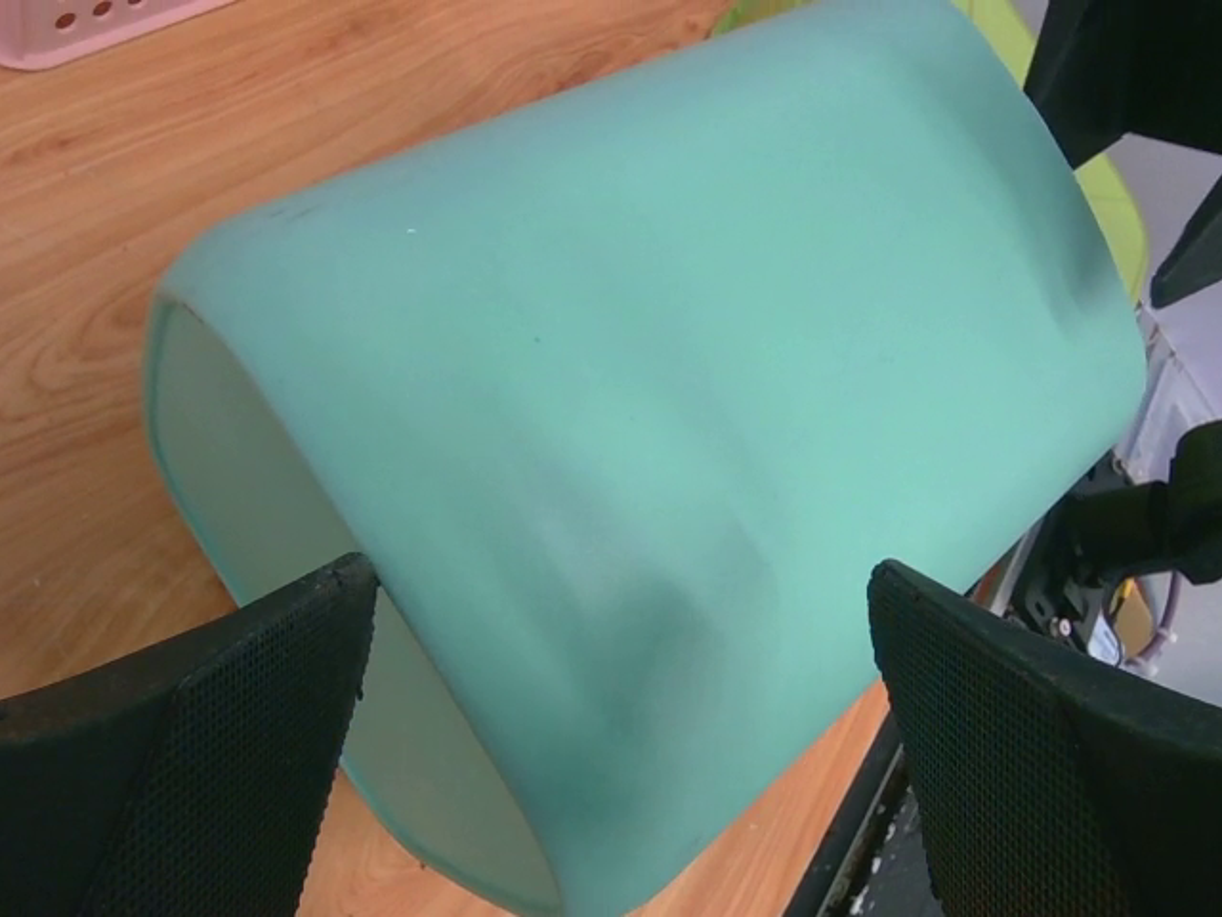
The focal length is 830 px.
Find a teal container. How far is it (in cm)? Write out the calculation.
Location: (682, 348)
Opposite edges: (485, 123), (855, 696)
Size in the image = sqrt((855 - 485)**2 + (696 - 123)**2) = 682 px
Physical size ~ 15.6 cm
Distance = focal length * physical size / size in the image = 830 * 15.6 / 682 = 19.0 cm
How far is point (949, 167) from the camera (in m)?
0.24
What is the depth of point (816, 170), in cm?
20.8
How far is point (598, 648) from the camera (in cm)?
15.1
